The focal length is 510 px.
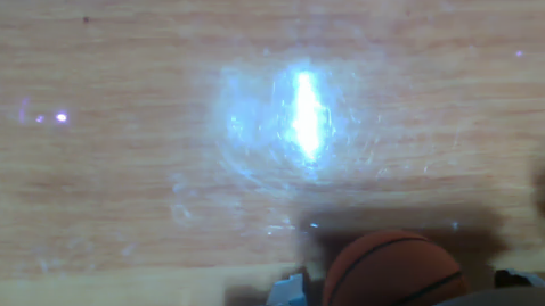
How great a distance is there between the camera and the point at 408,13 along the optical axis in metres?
0.244

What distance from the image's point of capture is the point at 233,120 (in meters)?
0.248

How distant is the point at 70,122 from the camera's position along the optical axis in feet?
0.833

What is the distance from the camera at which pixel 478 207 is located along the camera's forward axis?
0.237m

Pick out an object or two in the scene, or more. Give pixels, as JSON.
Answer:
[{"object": "basketball", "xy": [392, 275]}]

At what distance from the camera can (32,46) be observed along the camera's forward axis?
0.256 metres

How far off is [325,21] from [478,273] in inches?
5.50

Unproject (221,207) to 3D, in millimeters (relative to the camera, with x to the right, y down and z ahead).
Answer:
(-24, 26, 247)

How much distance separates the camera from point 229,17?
250 millimetres

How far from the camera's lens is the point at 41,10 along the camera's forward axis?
0.842 ft

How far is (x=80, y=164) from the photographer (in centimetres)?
25.3

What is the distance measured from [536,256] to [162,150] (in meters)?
0.183

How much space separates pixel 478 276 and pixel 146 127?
172 mm

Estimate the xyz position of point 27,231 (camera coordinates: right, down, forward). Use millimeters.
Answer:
(-116, 37, 253)

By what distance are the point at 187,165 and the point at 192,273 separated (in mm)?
51
